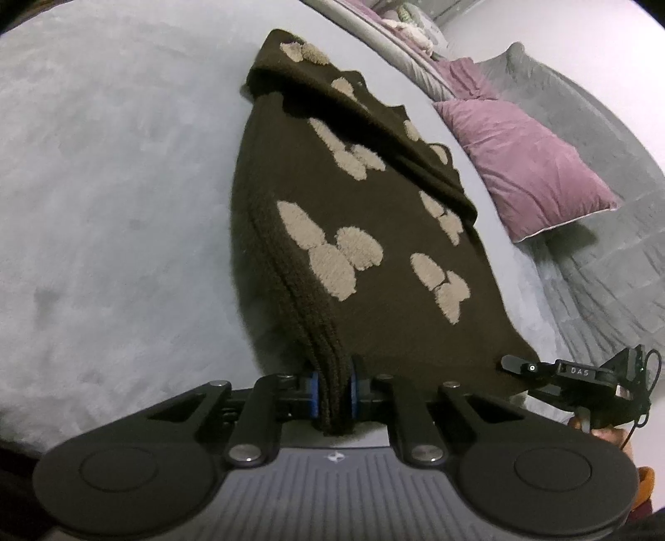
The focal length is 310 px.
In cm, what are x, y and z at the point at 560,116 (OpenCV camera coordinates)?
(95.0, -72.1, 88.4)

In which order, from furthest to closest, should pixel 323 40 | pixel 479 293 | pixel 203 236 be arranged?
pixel 323 40 > pixel 479 293 > pixel 203 236

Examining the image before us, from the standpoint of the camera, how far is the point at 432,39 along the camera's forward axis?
4.533ft

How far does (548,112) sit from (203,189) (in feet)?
4.723

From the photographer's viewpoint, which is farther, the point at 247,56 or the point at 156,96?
the point at 247,56

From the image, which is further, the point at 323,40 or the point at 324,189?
the point at 323,40

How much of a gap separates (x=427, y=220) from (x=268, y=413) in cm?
32.0

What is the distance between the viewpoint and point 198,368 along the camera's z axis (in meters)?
0.127

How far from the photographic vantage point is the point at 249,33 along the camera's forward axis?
32.0 cm

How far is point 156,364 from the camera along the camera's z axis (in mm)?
114

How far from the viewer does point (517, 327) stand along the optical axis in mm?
461

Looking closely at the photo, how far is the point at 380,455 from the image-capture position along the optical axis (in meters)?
0.059

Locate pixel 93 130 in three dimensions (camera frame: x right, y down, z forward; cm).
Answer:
(-14.8, -9.7, 12.7)

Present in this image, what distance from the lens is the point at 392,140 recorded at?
322 millimetres

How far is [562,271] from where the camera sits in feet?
2.446

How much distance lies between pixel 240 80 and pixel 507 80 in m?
1.555

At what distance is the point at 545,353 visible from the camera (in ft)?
1.689

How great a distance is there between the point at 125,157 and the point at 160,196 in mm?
37

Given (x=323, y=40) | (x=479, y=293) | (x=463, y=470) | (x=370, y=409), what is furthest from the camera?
(x=323, y=40)

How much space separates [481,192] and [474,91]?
789 mm

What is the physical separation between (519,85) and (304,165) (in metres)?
1.541

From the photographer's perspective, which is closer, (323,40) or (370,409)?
(370,409)

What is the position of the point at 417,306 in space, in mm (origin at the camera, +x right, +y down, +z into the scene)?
(71, 16, 258)
